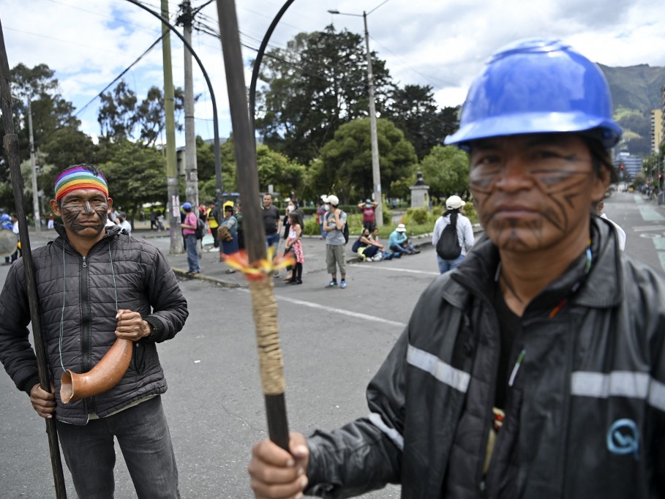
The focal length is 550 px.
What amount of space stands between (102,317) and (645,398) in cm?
208

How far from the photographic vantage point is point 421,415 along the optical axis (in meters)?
1.34

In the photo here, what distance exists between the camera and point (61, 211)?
246cm

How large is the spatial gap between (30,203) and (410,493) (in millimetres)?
59815

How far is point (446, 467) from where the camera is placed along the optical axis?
4.22 ft

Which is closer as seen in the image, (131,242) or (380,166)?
(131,242)

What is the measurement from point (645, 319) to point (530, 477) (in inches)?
15.4

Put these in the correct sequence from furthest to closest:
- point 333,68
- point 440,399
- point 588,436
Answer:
point 333,68
point 440,399
point 588,436

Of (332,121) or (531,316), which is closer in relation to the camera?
(531,316)

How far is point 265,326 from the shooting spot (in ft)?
3.63

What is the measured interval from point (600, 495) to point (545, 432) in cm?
15

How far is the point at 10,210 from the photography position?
63083 mm

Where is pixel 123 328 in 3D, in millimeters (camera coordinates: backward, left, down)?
(-2346, 893, 335)

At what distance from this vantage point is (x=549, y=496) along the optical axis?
111 cm

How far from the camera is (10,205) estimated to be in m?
60.3

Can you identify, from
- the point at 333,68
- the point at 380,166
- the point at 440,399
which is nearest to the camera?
the point at 440,399

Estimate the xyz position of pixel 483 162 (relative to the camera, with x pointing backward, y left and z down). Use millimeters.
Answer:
(-1232, -337, -195)

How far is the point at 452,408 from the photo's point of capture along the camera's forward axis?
1285mm

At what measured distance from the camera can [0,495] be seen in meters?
3.49

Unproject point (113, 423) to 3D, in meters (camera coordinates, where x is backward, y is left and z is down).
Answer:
(-2.38, 0.95, 0.75)

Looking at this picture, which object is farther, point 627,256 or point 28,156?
point 28,156

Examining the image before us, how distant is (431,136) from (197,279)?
4330cm

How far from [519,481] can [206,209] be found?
2118 cm
